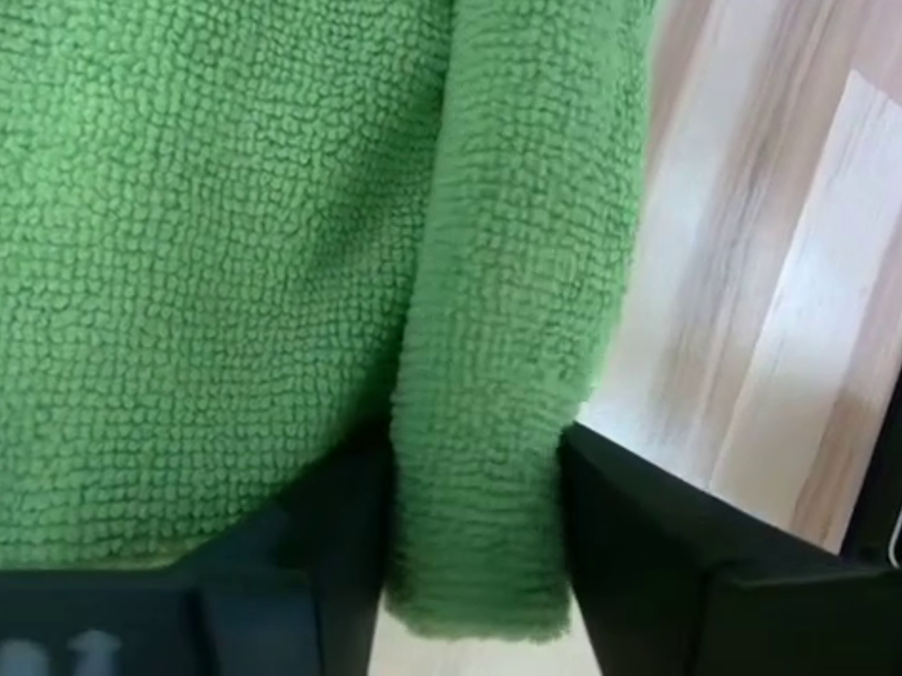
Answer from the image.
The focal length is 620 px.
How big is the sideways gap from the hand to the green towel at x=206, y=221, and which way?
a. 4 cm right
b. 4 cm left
b
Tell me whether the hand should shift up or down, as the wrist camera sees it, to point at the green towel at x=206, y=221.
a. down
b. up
b
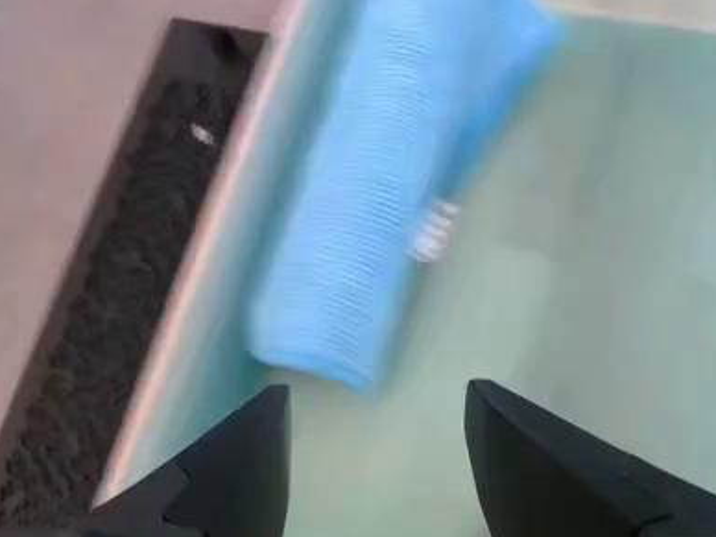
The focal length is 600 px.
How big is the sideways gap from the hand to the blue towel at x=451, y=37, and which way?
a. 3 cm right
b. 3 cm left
a
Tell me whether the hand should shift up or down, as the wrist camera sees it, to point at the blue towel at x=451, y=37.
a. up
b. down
a
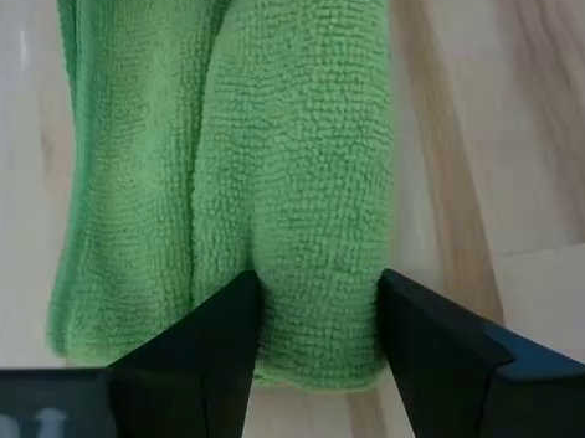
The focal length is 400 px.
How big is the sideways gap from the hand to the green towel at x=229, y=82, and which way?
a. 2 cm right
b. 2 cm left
b
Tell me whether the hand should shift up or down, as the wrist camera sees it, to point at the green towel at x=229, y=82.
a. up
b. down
a
